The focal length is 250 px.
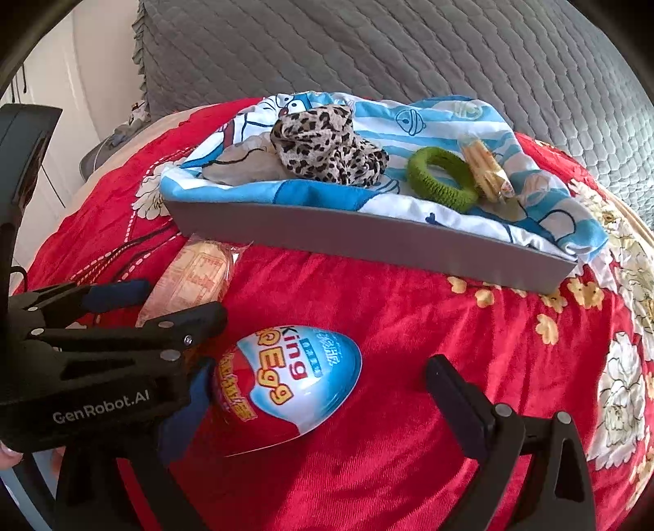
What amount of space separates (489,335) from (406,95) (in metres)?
0.50

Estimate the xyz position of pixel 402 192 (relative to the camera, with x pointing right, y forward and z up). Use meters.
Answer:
(0.063, 0.185, 0.074)

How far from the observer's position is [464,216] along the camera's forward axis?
118mm

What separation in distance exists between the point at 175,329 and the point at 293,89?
0.55 meters

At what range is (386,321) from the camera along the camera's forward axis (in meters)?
0.13

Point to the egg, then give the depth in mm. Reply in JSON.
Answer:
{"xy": [294, 384], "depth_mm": 83}

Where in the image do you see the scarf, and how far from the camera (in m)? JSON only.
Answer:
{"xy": [327, 151], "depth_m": 0.136}

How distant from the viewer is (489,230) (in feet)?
0.37

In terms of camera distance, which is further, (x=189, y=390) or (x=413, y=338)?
(x=413, y=338)

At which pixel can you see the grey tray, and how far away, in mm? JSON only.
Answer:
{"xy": [368, 237], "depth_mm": 138}

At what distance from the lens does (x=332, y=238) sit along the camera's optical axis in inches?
5.70

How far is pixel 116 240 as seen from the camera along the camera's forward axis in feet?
0.57

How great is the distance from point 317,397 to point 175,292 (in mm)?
98

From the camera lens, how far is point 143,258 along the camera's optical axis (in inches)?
6.63

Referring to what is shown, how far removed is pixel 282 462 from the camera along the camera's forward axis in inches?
3.43

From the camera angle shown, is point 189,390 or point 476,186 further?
point 476,186

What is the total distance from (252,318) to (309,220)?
0.208 feet

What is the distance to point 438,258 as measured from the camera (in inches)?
5.32

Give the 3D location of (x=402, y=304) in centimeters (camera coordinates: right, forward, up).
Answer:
(4.2, 13.2, -1.1)

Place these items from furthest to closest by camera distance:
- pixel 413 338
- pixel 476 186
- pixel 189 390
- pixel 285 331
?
pixel 476 186 > pixel 413 338 > pixel 285 331 > pixel 189 390
